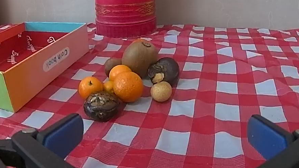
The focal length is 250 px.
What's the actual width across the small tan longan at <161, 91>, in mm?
27 millimeters
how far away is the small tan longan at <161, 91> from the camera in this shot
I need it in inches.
12.0 inches
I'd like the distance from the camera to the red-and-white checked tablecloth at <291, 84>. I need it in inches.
13.4 inches
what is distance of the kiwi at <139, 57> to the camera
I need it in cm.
35.0 centimeters
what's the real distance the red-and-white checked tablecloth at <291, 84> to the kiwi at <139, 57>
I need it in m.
0.227 meters
